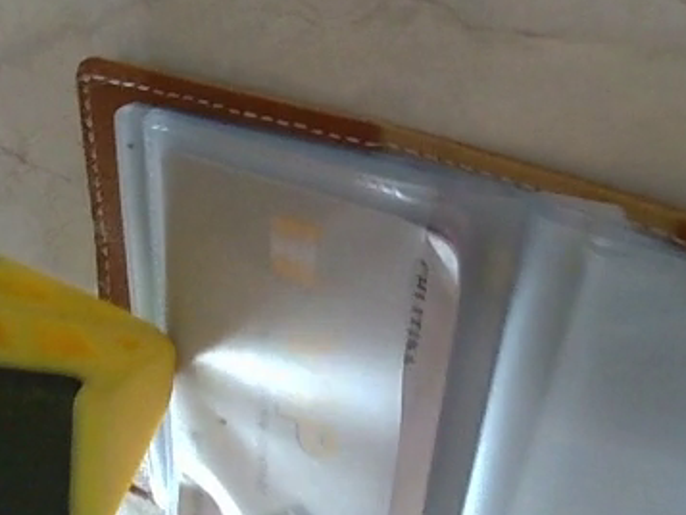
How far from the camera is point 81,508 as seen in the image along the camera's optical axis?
0.367ft

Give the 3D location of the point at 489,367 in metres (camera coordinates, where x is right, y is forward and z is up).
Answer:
(0.022, 0.111, -0.016)

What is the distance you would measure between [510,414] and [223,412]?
56 mm

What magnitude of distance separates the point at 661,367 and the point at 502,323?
0.072ft

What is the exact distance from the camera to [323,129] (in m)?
0.12

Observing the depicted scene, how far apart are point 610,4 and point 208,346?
86 mm

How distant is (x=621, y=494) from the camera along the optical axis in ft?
0.36

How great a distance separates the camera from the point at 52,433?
0.10m

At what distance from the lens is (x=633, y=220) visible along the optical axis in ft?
0.32

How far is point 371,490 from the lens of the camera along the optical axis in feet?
0.42

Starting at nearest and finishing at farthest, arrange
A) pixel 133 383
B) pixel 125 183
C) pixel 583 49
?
pixel 583 49 < pixel 133 383 < pixel 125 183

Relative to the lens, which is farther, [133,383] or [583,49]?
[133,383]

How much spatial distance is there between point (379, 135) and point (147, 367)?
5.3 cm

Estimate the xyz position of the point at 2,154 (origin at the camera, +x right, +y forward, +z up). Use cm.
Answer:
(-7.3, 16.3, 2.2)

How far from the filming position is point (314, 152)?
11.5cm

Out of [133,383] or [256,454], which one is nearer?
[133,383]

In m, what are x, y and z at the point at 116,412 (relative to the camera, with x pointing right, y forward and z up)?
(-0.034, 0.111, -0.023)

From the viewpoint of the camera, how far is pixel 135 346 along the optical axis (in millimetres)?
127

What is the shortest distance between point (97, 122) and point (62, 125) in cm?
1.2

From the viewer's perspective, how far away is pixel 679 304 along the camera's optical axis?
0.10 metres

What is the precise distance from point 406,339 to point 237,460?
0.166ft

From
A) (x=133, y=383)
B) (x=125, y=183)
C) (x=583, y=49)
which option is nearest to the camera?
(x=583, y=49)

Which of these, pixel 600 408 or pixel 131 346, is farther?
pixel 131 346
